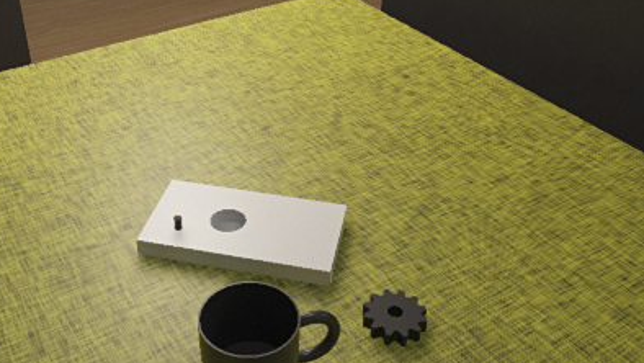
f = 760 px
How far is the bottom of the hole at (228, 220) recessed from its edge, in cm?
1.6
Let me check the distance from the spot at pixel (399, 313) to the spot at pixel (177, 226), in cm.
21.9
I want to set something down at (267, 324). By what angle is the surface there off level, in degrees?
87
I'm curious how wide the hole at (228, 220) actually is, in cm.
3.5
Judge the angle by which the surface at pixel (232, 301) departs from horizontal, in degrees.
89
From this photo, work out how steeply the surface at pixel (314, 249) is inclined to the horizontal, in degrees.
0
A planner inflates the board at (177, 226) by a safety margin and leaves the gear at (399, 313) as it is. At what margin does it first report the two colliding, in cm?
4.0
